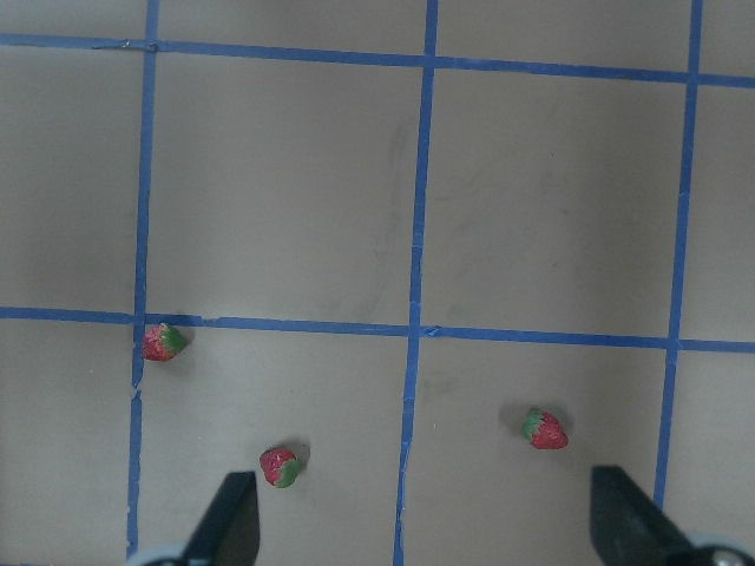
is the red strawberry @ (540, 429) more right than the gripper fingers
Return a boolean. true
What's the along-axis gap between the gripper tips and the red strawberry @ (540, 429)? Use cm. approx. 30.1 cm
